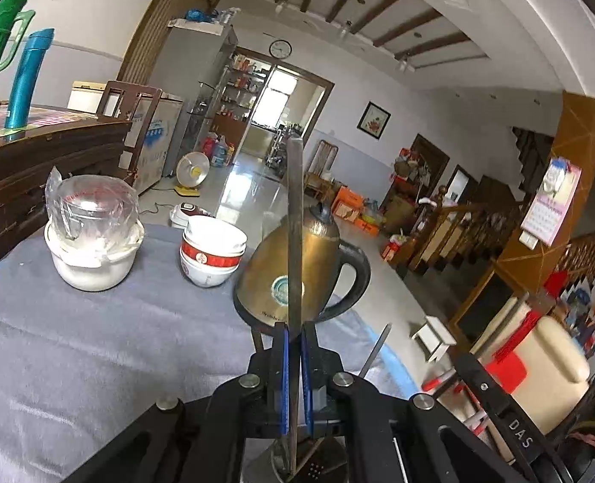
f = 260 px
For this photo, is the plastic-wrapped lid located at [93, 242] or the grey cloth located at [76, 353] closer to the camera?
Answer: the grey cloth
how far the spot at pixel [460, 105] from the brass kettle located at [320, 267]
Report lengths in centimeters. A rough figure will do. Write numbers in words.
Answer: five hundred three centimetres
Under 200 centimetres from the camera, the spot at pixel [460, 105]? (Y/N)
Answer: N
